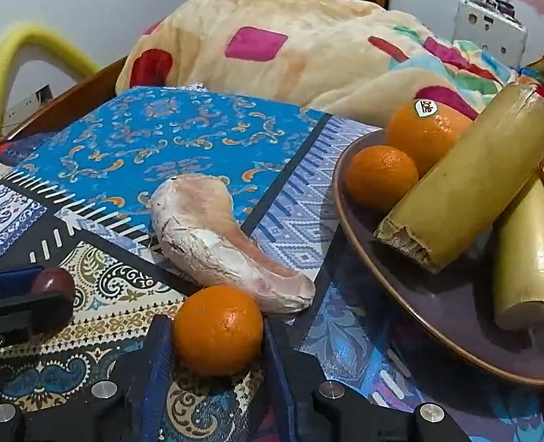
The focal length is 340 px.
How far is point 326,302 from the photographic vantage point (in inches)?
5.67

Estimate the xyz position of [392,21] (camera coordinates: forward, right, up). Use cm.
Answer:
(72.0, 32.9, 50.9)

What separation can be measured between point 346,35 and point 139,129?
1.392ft

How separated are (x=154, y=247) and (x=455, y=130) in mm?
169

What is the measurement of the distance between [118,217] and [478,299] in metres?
0.196

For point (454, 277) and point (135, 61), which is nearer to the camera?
point (454, 277)

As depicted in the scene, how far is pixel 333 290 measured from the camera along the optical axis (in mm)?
149

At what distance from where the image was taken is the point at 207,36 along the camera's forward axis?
1.795 ft

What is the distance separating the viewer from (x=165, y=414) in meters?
0.103

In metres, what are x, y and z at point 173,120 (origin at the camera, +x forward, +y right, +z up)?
(0.259, -0.078, 0.083)

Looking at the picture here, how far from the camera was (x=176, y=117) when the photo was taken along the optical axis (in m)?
0.262

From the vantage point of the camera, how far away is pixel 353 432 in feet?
0.205

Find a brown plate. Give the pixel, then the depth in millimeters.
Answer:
(431, 319), 120 millimeters

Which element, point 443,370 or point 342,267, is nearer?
point 443,370

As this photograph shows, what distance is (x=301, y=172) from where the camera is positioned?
0.699 ft

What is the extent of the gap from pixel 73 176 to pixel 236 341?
0.173 metres

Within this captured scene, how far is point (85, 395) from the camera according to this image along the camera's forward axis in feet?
0.211

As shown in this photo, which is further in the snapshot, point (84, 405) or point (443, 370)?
point (443, 370)

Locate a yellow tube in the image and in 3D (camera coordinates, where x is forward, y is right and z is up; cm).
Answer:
[1, 62], at (74.9, -84.2, 55.1)
